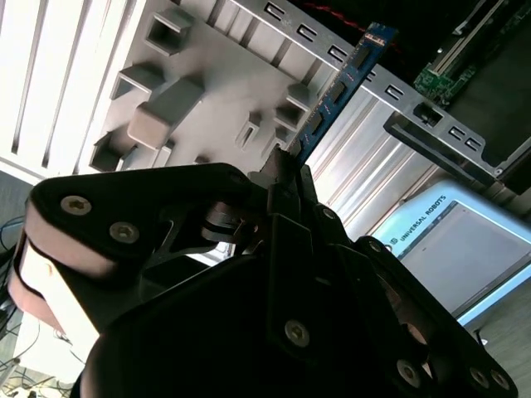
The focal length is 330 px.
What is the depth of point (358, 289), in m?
0.087
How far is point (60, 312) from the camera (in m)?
0.076
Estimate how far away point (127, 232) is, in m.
0.077
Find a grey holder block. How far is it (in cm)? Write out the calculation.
Position in the image: (158, 116)
Edges: (151, 100), (179, 123)
Apparent size = √((179 − 151)² + (123 − 100)²) = 36 px
True size ≈ 2.9 cm
Distance from the camera = focal length × true size ÷ apparent size = 330 × 2.9 ÷ 36 = 26.6 cm
